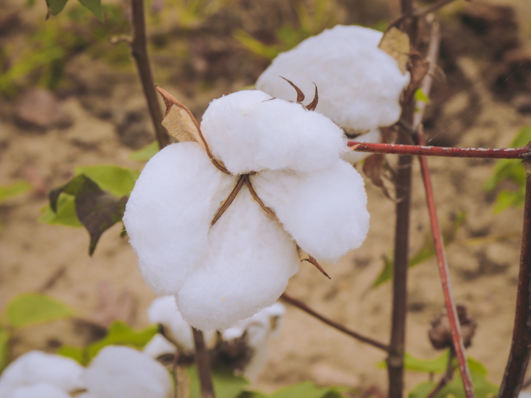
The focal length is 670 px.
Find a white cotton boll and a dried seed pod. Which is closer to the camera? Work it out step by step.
White cotton boll: pixel (342, 77), depth: about 24.0 cm
Dried seed pod: pixel (445, 331), depth: about 31.3 cm
Depths: 24.0 < 31.3
Closer: white cotton boll
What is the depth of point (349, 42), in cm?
24.4
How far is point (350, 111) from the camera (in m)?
0.240
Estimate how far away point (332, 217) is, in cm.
18.2
